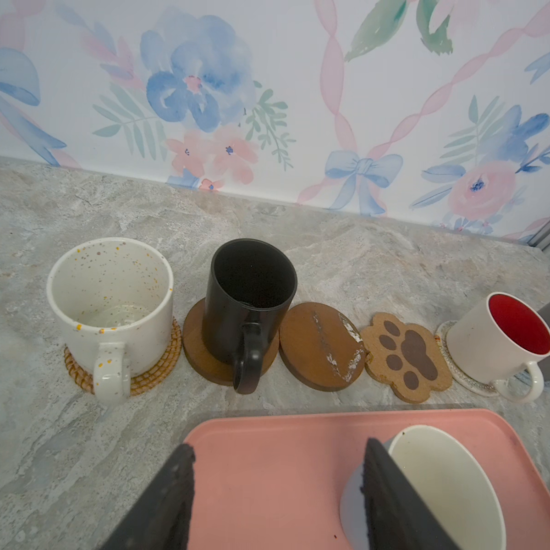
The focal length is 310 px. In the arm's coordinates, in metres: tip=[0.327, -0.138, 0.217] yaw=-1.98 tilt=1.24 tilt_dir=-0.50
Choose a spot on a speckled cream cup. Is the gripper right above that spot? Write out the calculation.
Speckled cream cup: pixel (112, 294)
Where the gripper would land: (207, 538)
Error right in the picture ~ -0.125 m
Error up in the picture ~ 0.173 m
Picture right, in the arm's axes = (cos(yaw), sin(yaw)) = (cos(-1.98), sin(-1.98)) = (-0.398, -0.917)
Picture up, in the arm's axes = (-sin(yaw), cos(yaw)) = (0.917, -0.398)
Move = error right * picture right + error up * picture up = -0.125 * (-0.398, -0.917) + 0.173 * (0.917, -0.398) = (0.208, 0.046) m
New position = tip + move = (0.327, -0.138) + (0.208, 0.046) = (0.535, -0.092) m
Length of the move = sqrt(0.208**2 + 0.046**2) = 0.213 m
Lined up (within 0.02 m)? 0.213 >= 0.02, so no
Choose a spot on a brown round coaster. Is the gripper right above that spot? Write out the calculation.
Brown round coaster: pixel (318, 347)
Where the gripper would land: (207, 538)
Error right in the picture ~ 0.103 m
Error up in the picture ~ 0.168 m
Picture right, in the arm's axes = (cos(yaw), sin(yaw)) = (cos(-1.98), sin(-1.98)) = (-0.398, -0.917)
Picture up, in the arm's axes = (-sin(yaw), cos(yaw)) = (0.917, -0.398)
Move = error right * picture right + error up * picture up = 0.103 * (-0.398, -0.917) + 0.168 * (0.917, -0.398) = (0.113, -0.161) m
New position = tip + move = (0.327, -0.138) + (0.113, -0.161) = (0.440, -0.299) m
Length of the move = sqrt(0.113**2 + (-0.161)**2) = 0.197 m
Lined up (within 0.02 m)? 0.197 >= 0.02, so no
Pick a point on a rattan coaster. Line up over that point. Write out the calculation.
Rattan coaster: pixel (151, 376)
Where the gripper would land: (207, 538)
Error right in the picture ~ -0.072 m
Error up in the picture ~ 0.114 m
Picture right, in the arm's axes = (cos(yaw), sin(yaw)) = (cos(-1.98), sin(-1.98)) = (-0.398, -0.917)
Picture up, in the arm's axes = (-sin(yaw), cos(yaw)) = (0.917, -0.398)
Move = error right * picture right + error up * picture up = -0.072 * (-0.398, -0.917) + 0.114 * (0.917, -0.398) = (0.133, 0.021) m
New position = tip + move = (0.327, -0.138) + (0.133, 0.021) = (0.460, -0.117) m
Length of the move = sqrt(0.133**2 + 0.021**2) = 0.135 m
Lined up before moving (within 0.02 m)? 0.135 >= 0.02, so no
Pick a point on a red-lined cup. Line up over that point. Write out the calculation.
Red-lined cup: pixel (497, 342)
Where the gripper would land: (207, 538)
Error right in the picture ~ 0.302 m
Error up in the picture ~ 0.169 m
Picture right, in the arm's axes = (cos(yaw), sin(yaw)) = (cos(-1.98), sin(-1.98)) = (-0.398, -0.917)
Picture up, in the arm's axes = (-sin(yaw), cos(yaw)) = (0.917, -0.398)
Move = error right * picture right + error up * picture up = 0.302 * (-0.398, -0.917) + 0.169 * (0.917, -0.398) = (0.035, -0.344) m
New position = tip + move = (0.327, -0.138) + (0.035, -0.344) = (0.362, -0.482) m
Length of the move = sqrt(0.035**2 + (-0.344)**2) = 0.346 m
Lined up before moving (within 0.02 m)? 0.346 >= 0.02, so no
